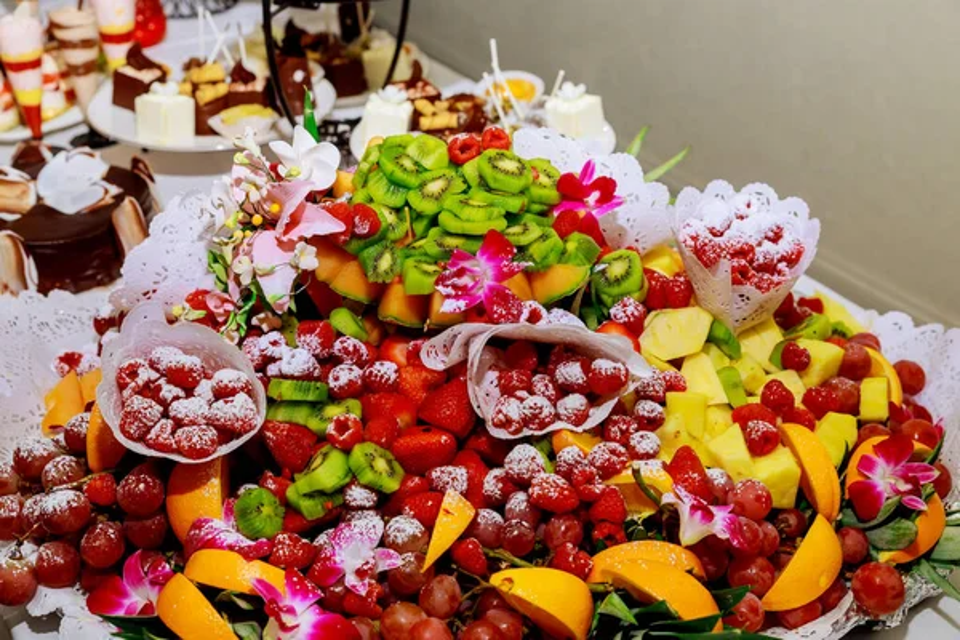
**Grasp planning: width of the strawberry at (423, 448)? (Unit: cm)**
2.9 centimeters

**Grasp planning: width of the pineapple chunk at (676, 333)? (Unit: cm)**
3.5 centimeters

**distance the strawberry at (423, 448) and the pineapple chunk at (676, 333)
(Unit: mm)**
214 millimeters

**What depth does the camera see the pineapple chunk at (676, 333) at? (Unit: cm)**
112.0 centimeters

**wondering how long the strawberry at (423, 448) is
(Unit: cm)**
4.2 centimeters

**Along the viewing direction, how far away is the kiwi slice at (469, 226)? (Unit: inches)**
41.5 inches

